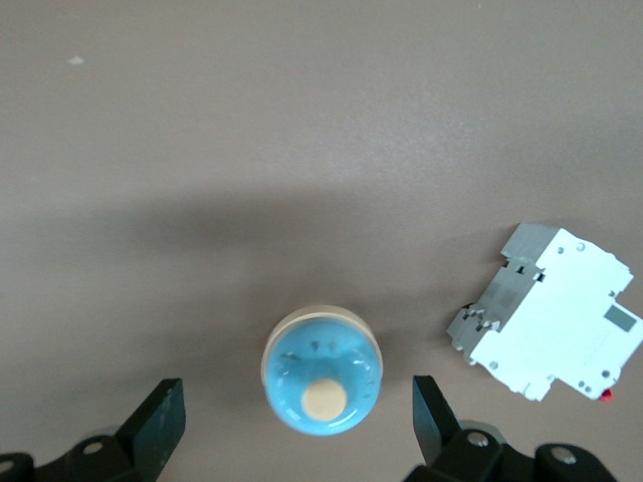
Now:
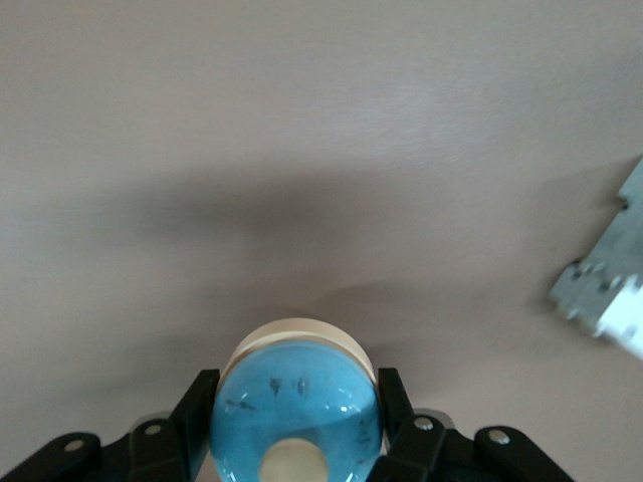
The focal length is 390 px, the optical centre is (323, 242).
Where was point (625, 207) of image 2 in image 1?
[506, 264]
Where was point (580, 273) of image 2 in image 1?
[467, 316]
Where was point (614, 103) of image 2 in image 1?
[497, 183]
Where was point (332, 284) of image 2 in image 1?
[269, 313]
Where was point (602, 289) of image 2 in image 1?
[476, 330]
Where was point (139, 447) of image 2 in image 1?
on the gripper
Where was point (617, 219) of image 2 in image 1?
[498, 273]
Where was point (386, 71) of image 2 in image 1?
[320, 145]
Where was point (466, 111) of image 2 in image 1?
[383, 181]
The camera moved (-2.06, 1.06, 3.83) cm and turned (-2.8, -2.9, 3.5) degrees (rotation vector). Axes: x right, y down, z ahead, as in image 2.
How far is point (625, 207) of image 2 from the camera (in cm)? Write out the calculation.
In image 1: (506, 264)
Lens distortion: small
Without the rotation = (506, 264) rotated by (2.8, 2.9, -3.5) degrees = (531, 233)
Parallax in x = 531 - 625 = -94 px
Pixels from centre = 531 - 323 = 208 px
Depth = (focal length * move right - pixels from centre * move ahead) / parallax = (390 * (-2.06) - 208 * 3.83) / (-94) = (-803.4 - 796.64) / (-94) = -1600.04 / (-94) = 17.0 cm
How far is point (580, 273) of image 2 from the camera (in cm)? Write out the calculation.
In image 1: (467, 316)
Lens distortion: small
Without the rotation = (467, 316) rotated by (2.8, 2.9, -3.5) degrees = (492, 288)
Parallax in x = 492 - 580 = -88 px
Pixels from centre = 492 - 323 = 169 px
Depth = (focal length * move right - pixels from centre * move ahead) / parallax = (390 * (-2.06) - 169 * 3.83) / (-88) = (-803.4 - 647.27) / (-88) = -1450.67 / (-88) = 16.5 cm
